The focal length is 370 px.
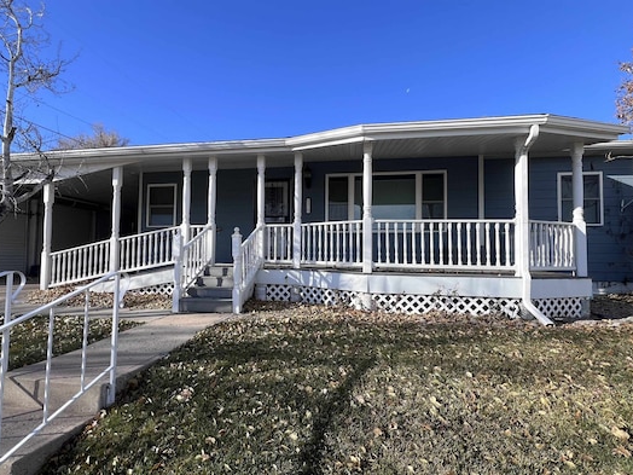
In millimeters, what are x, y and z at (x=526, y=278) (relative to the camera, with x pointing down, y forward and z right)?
(674, 6148, 3444)

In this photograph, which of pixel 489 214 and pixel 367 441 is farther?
pixel 489 214

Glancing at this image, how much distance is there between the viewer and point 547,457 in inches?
92.6

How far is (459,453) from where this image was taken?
2.37 metres

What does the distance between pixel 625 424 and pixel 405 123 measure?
5.14m

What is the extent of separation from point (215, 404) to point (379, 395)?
1332 mm

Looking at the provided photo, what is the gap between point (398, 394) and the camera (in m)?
3.11

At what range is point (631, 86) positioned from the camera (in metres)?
11.3

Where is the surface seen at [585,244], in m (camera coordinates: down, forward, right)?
(0.13, 6.55, 4.70)

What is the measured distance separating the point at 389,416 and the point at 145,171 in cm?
898

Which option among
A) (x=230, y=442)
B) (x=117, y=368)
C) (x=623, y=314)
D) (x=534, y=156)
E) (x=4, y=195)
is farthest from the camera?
(x=534, y=156)

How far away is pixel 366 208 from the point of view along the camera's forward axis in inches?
266

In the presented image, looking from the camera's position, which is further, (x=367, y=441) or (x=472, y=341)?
(x=472, y=341)

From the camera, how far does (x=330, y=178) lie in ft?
30.3

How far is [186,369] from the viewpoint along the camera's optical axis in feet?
11.6

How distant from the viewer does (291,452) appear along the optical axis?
237cm

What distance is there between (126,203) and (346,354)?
44.0ft

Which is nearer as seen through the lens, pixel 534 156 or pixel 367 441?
pixel 367 441

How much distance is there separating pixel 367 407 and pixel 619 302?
780cm

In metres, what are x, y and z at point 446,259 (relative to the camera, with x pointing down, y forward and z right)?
(0.48, 8.23, 2.86)

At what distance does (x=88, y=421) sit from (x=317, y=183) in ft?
24.0

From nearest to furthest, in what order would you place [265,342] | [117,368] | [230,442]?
[230,442] < [117,368] < [265,342]

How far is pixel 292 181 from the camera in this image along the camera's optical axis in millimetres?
9401
